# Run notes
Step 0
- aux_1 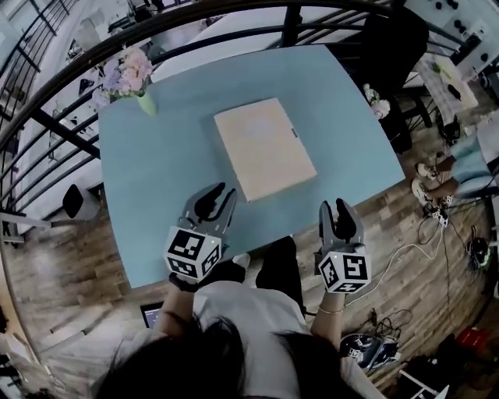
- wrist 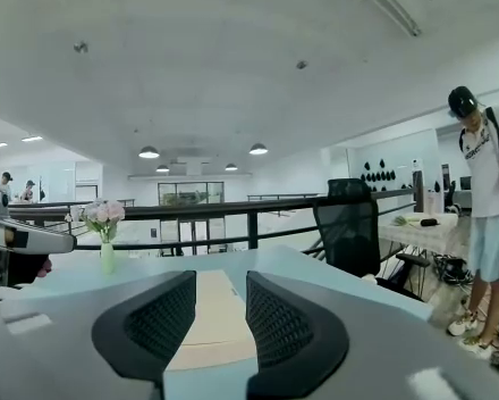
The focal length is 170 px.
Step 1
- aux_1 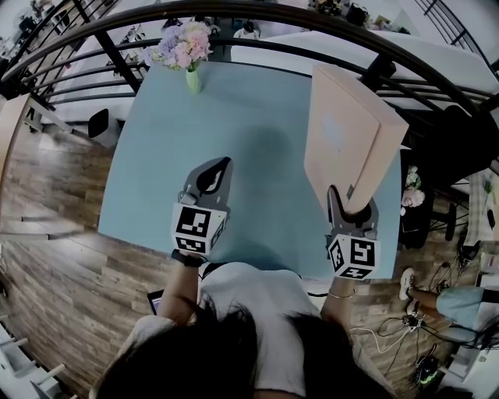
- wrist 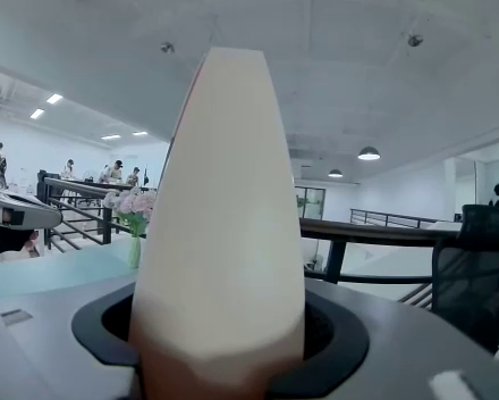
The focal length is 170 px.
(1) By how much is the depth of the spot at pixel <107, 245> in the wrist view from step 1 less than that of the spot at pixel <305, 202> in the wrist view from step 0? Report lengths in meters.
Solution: 0.57 m.
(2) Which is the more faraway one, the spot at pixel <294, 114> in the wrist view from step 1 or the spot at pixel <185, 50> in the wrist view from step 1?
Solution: The spot at pixel <294, 114> in the wrist view from step 1.
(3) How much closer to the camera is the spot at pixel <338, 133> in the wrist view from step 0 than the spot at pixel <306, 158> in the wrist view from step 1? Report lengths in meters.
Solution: 2.41 m.
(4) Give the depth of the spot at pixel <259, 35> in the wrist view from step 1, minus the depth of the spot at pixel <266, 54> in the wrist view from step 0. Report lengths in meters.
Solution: -0.49 m.
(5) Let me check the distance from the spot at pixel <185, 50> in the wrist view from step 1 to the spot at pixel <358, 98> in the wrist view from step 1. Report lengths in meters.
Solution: 3.57 m.
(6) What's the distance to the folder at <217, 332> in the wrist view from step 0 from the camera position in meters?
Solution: 0.28 m.
